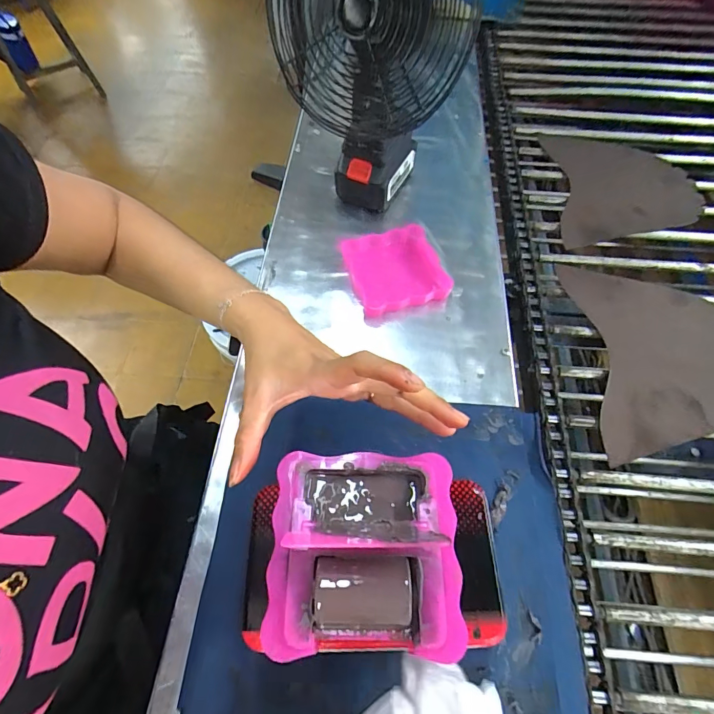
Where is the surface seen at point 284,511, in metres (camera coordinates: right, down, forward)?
(-0.043, 0.092, 0.237)

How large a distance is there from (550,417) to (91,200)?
464 millimetres

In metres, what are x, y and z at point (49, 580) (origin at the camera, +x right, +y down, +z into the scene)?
(-0.152, 0.110, 0.197)

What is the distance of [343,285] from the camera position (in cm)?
47.7

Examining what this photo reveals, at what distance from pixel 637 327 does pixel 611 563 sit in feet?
1.294

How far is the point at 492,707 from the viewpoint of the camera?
9.24 inches

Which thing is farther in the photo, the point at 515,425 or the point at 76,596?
the point at 515,425

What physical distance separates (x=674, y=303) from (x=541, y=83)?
0.506 m

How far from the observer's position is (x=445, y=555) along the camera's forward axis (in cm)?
22.2

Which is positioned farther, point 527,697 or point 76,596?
point 527,697

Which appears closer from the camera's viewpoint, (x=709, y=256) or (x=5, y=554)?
(x=5, y=554)

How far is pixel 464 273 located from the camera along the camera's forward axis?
486mm

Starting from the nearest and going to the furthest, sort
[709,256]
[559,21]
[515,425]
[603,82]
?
[515,425] → [709,256] → [603,82] → [559,21]

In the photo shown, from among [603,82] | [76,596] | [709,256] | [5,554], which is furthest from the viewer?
[603,82]

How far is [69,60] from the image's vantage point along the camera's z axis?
1.911 m

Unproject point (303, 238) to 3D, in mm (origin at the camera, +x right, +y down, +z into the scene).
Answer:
(-68, -151, 507)

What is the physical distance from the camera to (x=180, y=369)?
1.255m

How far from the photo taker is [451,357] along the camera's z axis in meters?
0.429

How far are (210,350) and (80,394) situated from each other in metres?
1.108

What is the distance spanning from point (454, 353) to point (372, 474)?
22.0cm

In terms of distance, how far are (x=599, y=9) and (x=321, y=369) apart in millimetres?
1117

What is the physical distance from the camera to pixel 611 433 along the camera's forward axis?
410 millimetres

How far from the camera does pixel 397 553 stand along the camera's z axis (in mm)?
223
